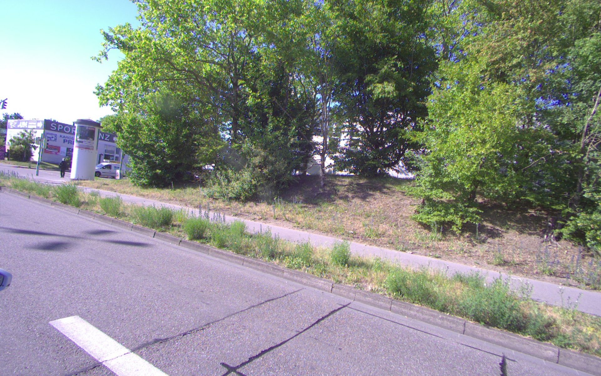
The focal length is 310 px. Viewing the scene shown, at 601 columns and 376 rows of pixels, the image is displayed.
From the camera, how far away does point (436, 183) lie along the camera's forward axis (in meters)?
10.4

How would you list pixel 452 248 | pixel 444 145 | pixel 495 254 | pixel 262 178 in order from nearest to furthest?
pixel 495 254 < pixel 452 248 < pixel 444 145 < pixel 262 178

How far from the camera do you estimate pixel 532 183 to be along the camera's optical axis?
9079 millimetres

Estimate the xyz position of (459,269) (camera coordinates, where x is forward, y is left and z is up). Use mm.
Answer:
(7292, -3725, -1657)

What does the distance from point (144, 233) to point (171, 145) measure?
366 inches

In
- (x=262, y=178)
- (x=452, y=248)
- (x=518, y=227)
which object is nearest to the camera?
(x=452, y=248)

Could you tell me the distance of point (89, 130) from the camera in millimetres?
20911

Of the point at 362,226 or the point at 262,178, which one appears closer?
the point at 362,226

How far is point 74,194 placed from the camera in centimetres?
1101

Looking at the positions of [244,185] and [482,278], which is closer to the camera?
[482,278]

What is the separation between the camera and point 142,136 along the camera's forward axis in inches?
660

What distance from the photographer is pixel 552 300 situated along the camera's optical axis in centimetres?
556

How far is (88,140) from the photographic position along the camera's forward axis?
822 inches

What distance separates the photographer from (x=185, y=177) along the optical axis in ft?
55.3

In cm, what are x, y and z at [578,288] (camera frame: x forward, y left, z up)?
(676, -606, -194)

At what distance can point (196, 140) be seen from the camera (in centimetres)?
1781

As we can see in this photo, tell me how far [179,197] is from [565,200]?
14840 mm

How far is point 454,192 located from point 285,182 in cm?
722

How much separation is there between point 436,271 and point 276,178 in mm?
9529

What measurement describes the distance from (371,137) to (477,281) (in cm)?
1197

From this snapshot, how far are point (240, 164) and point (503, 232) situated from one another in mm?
10429

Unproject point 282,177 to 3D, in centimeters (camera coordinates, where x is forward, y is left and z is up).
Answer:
(1474, 94, 89)

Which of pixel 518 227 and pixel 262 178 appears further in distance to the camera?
pixel 262 178
